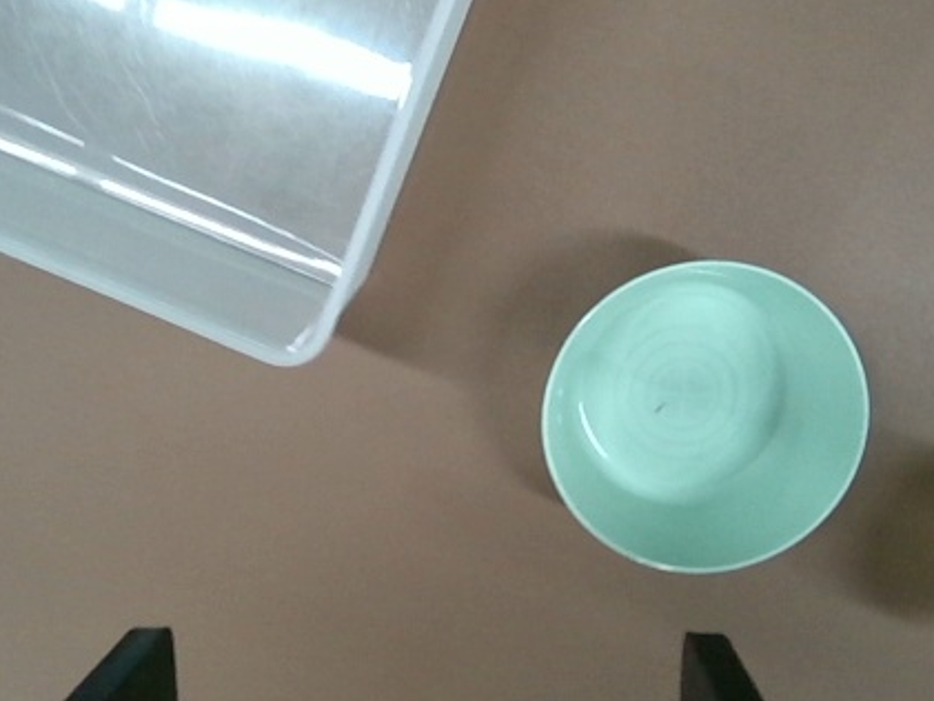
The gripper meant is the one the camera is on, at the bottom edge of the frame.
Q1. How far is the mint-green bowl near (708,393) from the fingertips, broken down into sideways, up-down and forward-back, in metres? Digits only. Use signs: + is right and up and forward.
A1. 0.105, 0.030, 0.201

